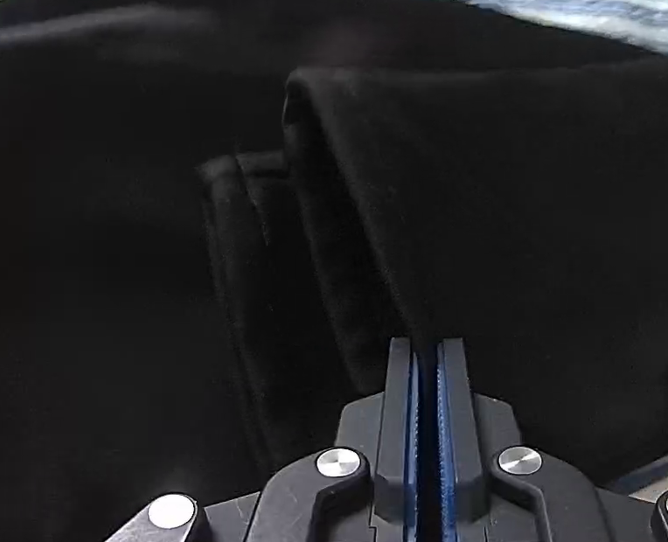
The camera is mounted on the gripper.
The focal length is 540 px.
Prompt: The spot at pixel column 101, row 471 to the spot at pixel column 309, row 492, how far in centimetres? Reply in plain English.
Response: I'd say 9.3 centimetres.

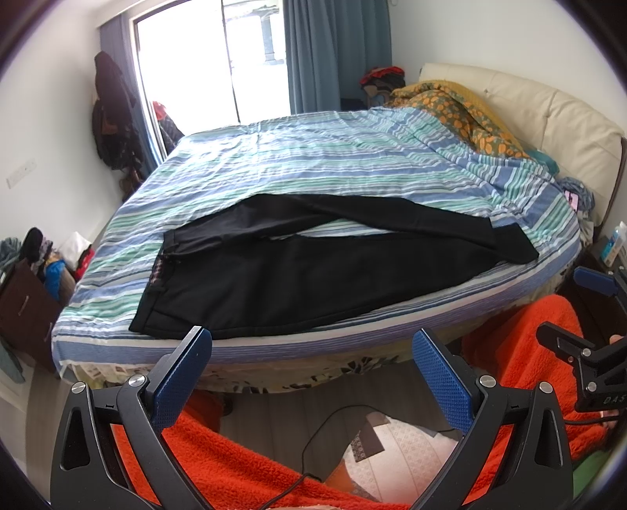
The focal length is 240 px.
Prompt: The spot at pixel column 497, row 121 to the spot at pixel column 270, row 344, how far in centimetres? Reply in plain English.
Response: I'd say 126.7 centimetres.

